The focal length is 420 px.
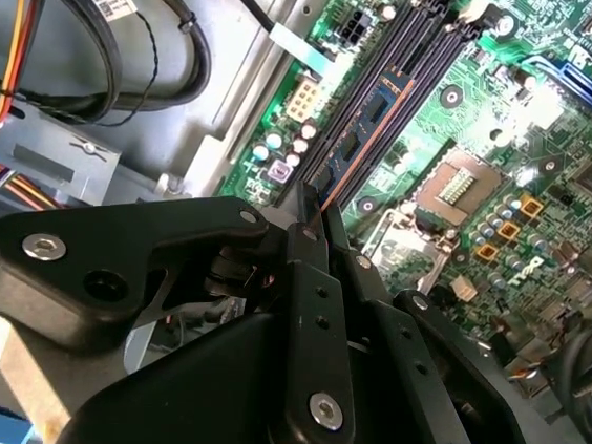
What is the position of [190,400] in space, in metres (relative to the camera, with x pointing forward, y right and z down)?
(0.062, -0.016, 0.027)

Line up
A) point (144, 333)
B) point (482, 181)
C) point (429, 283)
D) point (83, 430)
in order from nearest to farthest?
1. point (83, 430)
2. point (144, 333)
3. point (482, 181)
4. point (429, 283)

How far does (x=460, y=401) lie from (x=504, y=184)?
0.181m

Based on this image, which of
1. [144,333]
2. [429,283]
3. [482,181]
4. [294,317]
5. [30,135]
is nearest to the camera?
[294,317]

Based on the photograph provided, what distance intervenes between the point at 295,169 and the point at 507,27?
126mm

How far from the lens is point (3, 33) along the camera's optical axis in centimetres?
20.6

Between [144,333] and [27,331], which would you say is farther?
[144,333]

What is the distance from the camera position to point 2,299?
63 millimetres

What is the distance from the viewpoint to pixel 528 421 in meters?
0.084

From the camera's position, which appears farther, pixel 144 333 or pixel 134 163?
pixel 134 163

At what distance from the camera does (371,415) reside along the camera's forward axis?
0.242 ft

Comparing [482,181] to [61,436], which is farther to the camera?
[482,181]

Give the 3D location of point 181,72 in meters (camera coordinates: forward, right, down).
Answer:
(0.223, -0.062, -0.080)

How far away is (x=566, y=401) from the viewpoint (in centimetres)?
22.8

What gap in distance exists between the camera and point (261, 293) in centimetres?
11.1

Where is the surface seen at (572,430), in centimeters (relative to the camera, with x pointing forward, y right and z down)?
(24.0, 16.1, 12.2)

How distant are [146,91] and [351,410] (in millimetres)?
188

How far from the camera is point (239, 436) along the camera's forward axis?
0.060 metres

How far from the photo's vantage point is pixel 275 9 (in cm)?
20.8

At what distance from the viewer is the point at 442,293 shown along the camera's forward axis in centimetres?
28.2

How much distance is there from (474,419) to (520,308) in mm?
236

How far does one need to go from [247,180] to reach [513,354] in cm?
21.4

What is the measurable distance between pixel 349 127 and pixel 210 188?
9.1 centimetres
